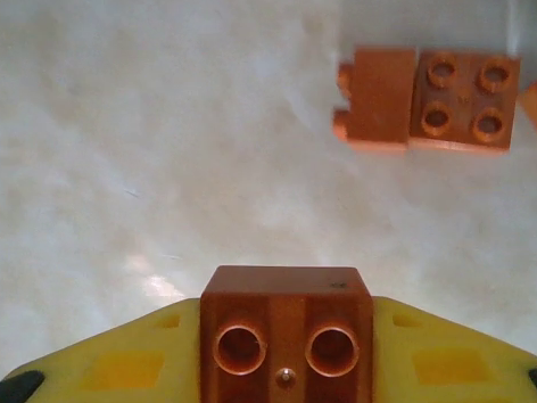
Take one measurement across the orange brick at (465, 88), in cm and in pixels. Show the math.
Physical span ≈ 3.2 cm
Endpoints: (460, 149), (469, 53)
Span in pixels = √((469 - 460)² + (149 - 53)²) = 96 px
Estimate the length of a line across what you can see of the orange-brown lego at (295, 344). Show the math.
Physical span ≈ 2.8 cm
Endpoints: (200, 344), (371, 344)
Span in pixels = 371 - 200 = 171 px
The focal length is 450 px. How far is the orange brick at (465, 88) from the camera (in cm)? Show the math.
Distance = focal length · physical span / span in pixels = 450 · 3.2 / 96 = 15.0 cm
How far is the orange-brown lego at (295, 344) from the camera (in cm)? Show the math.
Distance = focal length · physical span / span in pixels = 450 · 2.8 / 171 = 7.4 cm
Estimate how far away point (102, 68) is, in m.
0.203
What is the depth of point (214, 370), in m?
0.073
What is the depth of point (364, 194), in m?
0.170
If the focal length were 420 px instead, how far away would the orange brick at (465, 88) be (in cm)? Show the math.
Distance = focal length · physical span / span in pixels = 420 · 3.2 / 96 = 14.0 cm
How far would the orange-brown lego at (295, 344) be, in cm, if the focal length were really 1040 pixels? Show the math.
Distance = focal length · physical span / span in pixels = 1040 · 2.8 / 171 = 17.0 cm
